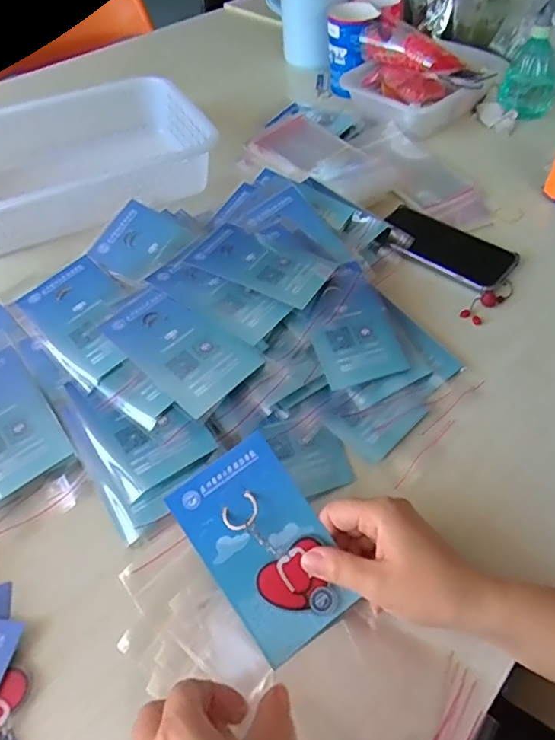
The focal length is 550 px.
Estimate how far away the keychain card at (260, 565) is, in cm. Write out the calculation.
Edge pixels: (212, 462), (323, 632)
Physical span: about 14.0 cm
Span in pixels = sqrt((323 - 212)^2 + (632 - 462)^2) = 203 px
Depth = focal length * physical span / span in pixels = 550 * 14.0 / 203 = 37.9 cm
